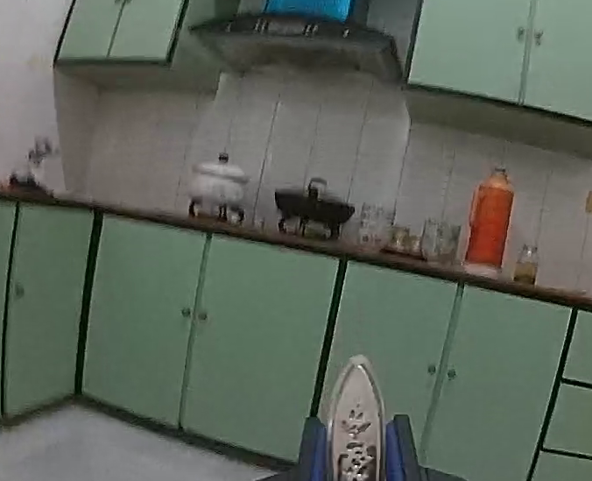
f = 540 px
Query: Roughly how far is the surface at (x=324, y=215) from the surface at (x=547, y=332) in the actual scene? Use cm. No need to be exact. Format: JSON
Result: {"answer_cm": 85}
Query: What depth would a depth sensor at the camera report for the surface at (x=510, y=367)? Use cm. No need to be exact. Format: JSON
Result: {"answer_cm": 148}
Query: Camera-to-surface at (x=315, y=312) range? Use cm. No need to be exact. Format: JSON
Result: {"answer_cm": 166}
Query: How far is the surface at (x=559, y=117) from me, looking through this camera? Use cm. No need to be exact. Format: JSON
Result: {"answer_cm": 157}
Query: Range to the surface at (x=110, y=457)? Use cm. No need to be exact. Format: JSON
Result: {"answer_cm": 155}
